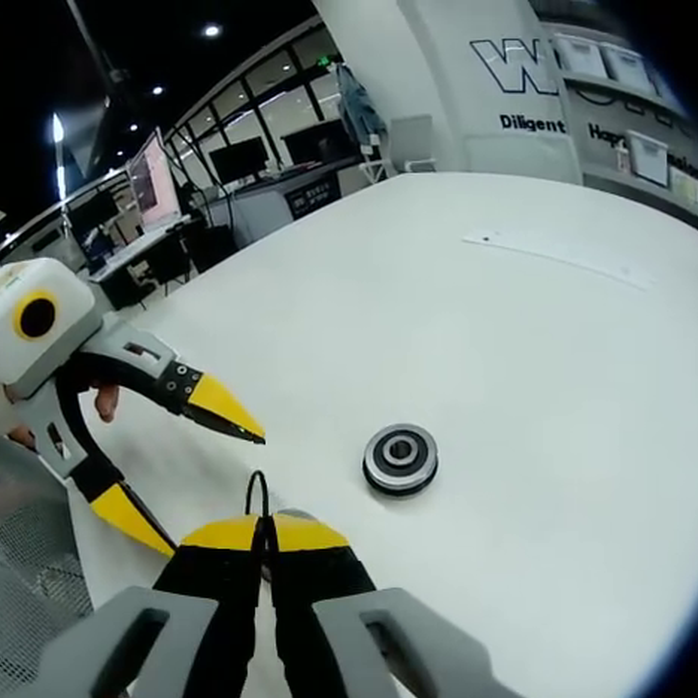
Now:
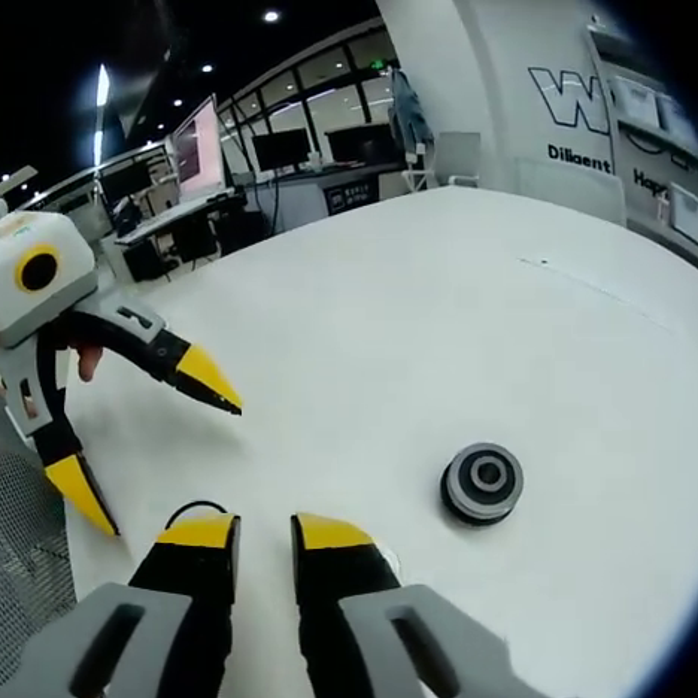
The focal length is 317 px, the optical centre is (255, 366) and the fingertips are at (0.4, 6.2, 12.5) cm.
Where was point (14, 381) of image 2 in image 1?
[40, 427]
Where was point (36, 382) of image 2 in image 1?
[64, 424]
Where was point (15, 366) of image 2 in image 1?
[39, 413]
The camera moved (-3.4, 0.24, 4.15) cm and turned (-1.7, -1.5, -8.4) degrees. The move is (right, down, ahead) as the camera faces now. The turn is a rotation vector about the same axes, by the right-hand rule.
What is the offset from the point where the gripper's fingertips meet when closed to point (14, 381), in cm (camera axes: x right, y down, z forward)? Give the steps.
Match in image 1: (40, 427)
Lens distortion: too large to triangulate
Depth by eye ≈ 14.8 cm
Right of the camera ≈ -14.3 cm
Down from the camera ≈ 0.8 cm
Offset = (right, down, depth) - fingertips = (-14.3, 0.8, 14.8) - (0.4, 6.2, 12.5) = (-14.7, -5.4, 2.3) cm
Between the fingers? no
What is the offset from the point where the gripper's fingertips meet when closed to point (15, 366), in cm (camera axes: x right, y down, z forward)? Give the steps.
Match in image 1: (39, 413)
Lens distortion: too large to triangulate
Depth by eye ≈ 15.1 cm
Right of the camera ≈ -14.5 cm
Down from the camera ≈ 0.0 cm
Offset = (right, down, depth) - fingertips = (-14.5, 0.0, 15.1) - (0.4, 6.2, 12.5) = (-14.9, -6.2, 2.6) cm
Between the fingers? no
